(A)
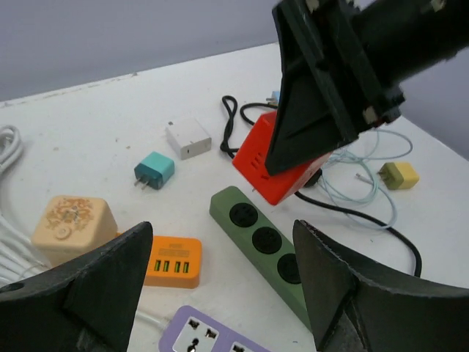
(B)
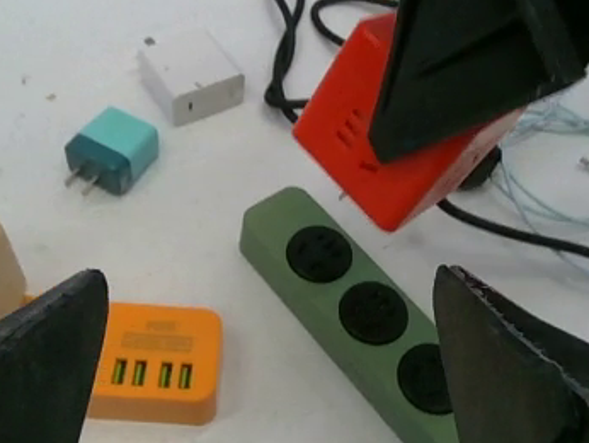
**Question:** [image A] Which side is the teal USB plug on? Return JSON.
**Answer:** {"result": "left"}

